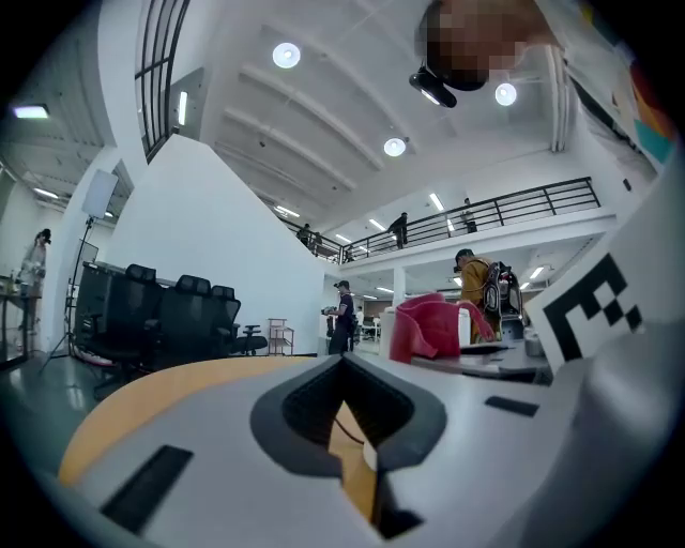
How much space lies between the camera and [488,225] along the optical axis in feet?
9.935

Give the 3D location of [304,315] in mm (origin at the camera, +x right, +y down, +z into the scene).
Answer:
(-753, 843, 3170)

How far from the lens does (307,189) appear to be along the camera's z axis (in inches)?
202.60

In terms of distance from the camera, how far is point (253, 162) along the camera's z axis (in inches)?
151.55

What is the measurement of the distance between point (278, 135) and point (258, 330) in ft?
14.988

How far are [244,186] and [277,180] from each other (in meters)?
2.790

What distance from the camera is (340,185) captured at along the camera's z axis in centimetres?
508.8

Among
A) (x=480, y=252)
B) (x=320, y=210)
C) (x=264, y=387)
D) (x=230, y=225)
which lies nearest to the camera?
(x=264, y=387)

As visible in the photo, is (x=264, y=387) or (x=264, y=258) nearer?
(x=264, y=387)

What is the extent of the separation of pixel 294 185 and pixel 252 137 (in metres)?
1.988

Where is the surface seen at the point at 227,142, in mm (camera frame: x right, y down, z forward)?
(-3123, -3589, 3129)

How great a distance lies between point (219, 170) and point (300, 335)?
3332mm

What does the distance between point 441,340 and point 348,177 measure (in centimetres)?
566.2

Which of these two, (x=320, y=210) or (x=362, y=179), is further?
(x=320, y=210)

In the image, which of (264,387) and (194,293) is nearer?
(264,387)

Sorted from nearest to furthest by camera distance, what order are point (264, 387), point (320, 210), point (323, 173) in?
point (264, 387) → point (323, 173) → point (320, 210)

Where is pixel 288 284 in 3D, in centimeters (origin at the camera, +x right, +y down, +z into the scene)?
(-100.1, 19.7, 294.9)

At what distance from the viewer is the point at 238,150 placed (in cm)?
342.5

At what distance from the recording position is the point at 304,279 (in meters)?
3.255

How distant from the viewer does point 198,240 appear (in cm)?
179.5

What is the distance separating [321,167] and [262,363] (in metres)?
5.126

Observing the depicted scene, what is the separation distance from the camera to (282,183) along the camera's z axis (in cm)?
483.1

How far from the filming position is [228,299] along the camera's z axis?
181.2 cm
